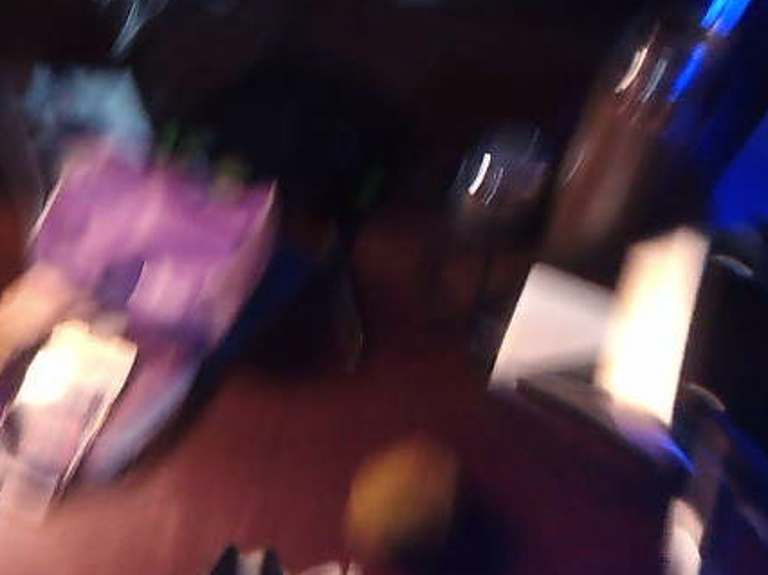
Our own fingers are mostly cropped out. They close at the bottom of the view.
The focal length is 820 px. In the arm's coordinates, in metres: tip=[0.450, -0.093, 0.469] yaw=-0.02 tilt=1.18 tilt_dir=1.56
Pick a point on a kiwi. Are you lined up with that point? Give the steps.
Kiwi: pixel (401, 496)
Spot straight below the gripper: below the picture
Error right in the picture: about 0.058 m
Error up in the picture: about 0.167 m
Picture right, in the arm's axes = (cos(yaw), sin(yaw)) = (cos(-0.02), sin(-0.02)) = (1.000, -0.020)
Picture up, in the arm's axes = (-sin(yaw), cos(yaw)) = (0.020, 1.000)
Move = error right * picture right + error up * picture up = 0.058 * (1.000, -0.020) + 0.167 * (0.020, 1.000) = (0.061, 0.166) m
New position = tip + move = (0.450, -0.093) + (0.061, 0.166) = (0.511, 0.073) m
Length of the move = sqrt(0.061^2 + 0.166^2) = 0.177 m
Lined up (within 0.02 m)? 0.177 >= 0.02, so no
